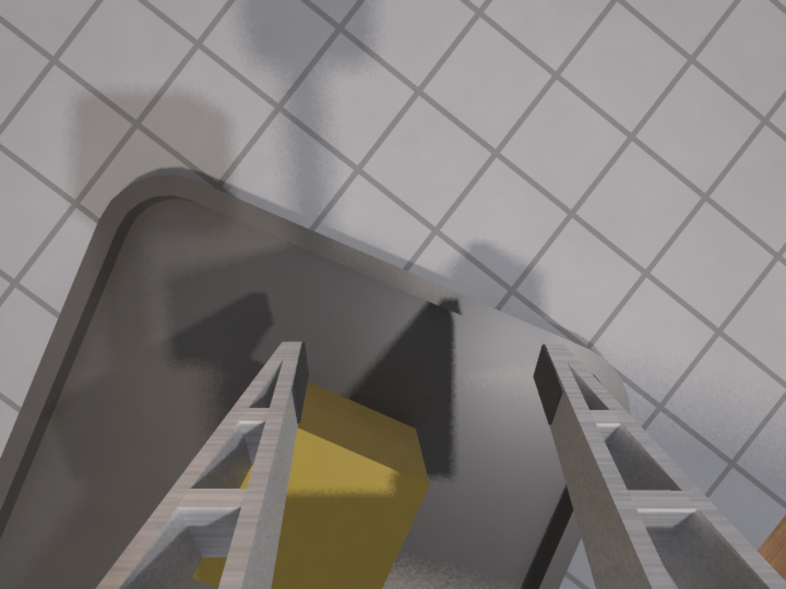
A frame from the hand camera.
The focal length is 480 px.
Measured from the fingertips, the block is 1.8 inches away.
The camera is separated from the tray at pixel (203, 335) by 7.2 inches.
Projected onto the approach axis, the distance from the fingertips to the spot at pixel (419, 374) comes to 1.5 inches.
To be level with the spot at pixel (352, 370), the gripper must still advance 1.5 inches.
The fingertips would come level with the spot at pixel (409, 321) after a forward move of 2.0 inches.
